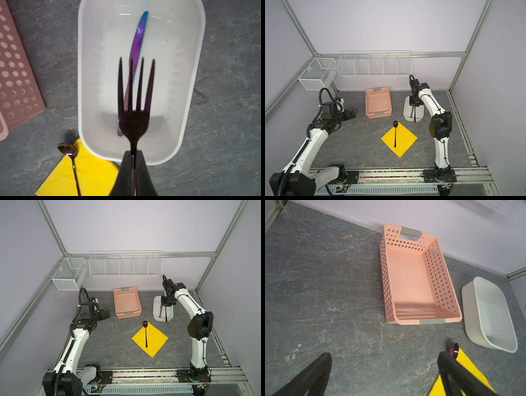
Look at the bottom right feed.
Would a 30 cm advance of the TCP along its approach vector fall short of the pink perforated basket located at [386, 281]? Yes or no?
no
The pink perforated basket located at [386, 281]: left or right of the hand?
right
